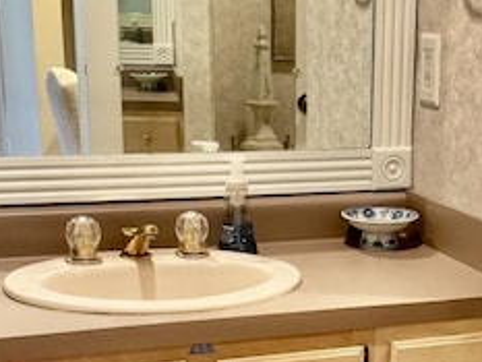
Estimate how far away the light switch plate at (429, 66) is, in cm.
258.8
